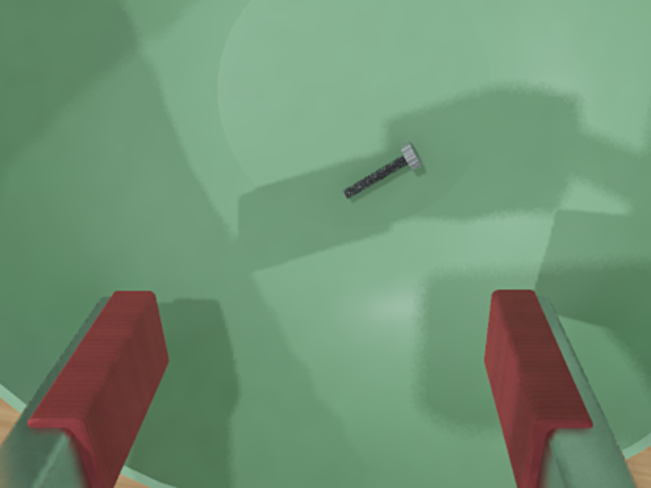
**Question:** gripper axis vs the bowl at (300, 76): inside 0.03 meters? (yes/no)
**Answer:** No.

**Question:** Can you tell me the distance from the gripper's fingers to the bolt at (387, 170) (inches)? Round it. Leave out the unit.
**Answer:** 2

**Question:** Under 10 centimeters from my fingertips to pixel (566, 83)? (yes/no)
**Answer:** Yes.

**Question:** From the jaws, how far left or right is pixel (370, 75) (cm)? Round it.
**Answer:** right: 1

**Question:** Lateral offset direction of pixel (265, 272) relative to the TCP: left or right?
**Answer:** left

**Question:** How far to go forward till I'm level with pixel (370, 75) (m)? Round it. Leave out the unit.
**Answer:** 0.04

